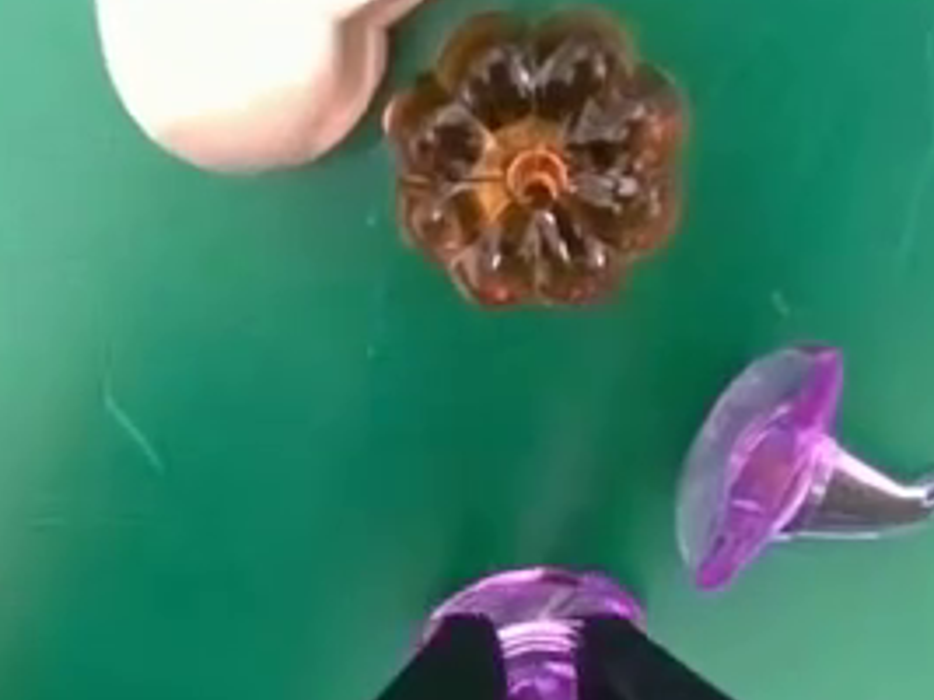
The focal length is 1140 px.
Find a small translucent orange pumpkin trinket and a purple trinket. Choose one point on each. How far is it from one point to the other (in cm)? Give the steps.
Small translucent orange pumpkin trinket: at (536, 131), depth ≈ 8.7 cm
Purple trinket: at (778, 484), depth ≈ 10.2 cm
Difference in the image plane ≈ 3.6 cm
Depth difference = 10.2 − 8.7 = 1.5 cm
Total distance = √(difference in the image plane² + depth difference²) = √(3.6² + 1.5²) = 3.9 cm
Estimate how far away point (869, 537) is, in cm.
11.0
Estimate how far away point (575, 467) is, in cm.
10.8
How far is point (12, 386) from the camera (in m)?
0.106
